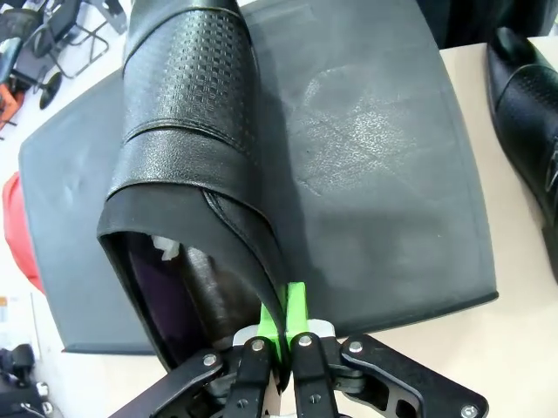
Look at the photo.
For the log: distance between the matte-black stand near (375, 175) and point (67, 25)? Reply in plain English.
Roughly 2243 millimetres.
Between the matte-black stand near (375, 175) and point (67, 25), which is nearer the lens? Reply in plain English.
The matte-black stand near (375, 175) is closer to the camera.
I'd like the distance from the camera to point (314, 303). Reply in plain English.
About 208 millimetres.
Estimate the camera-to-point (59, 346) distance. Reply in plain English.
Depth: 1596 millimetres.
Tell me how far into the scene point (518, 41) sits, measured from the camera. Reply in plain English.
212 millimetres or so.
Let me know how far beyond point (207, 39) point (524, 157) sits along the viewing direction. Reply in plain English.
67 millimetres more distance.
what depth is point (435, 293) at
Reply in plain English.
I'd estimate 187 millimetres.
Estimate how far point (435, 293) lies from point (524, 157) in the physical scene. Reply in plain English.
Looks like 146 millimetres.
